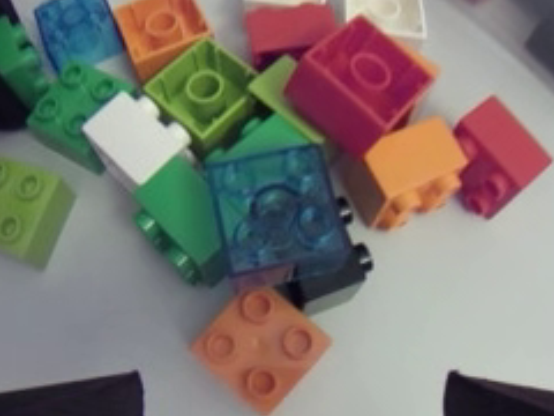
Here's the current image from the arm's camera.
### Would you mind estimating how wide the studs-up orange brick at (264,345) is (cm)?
3.2 cm

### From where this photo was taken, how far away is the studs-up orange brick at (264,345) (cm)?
15.4 cm

